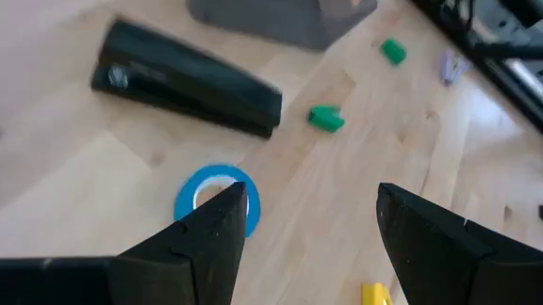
Between the grey bin and the black stapler seen at (152,70), the more distant from the lens is the grey bin.
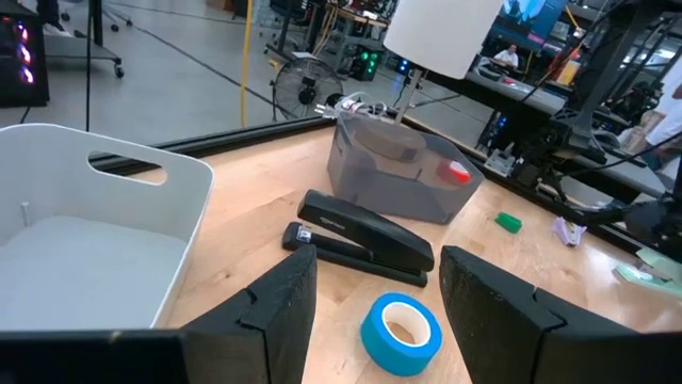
Between the black stapler seen at (391,255) and the blue tape roll, the more distant from the lens is the black stapler.
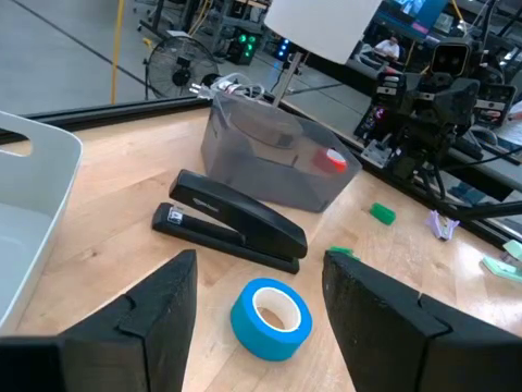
Between the black stapler seen at (266,241) and the blue tape roll, the more distant from the lens is the black stapler.
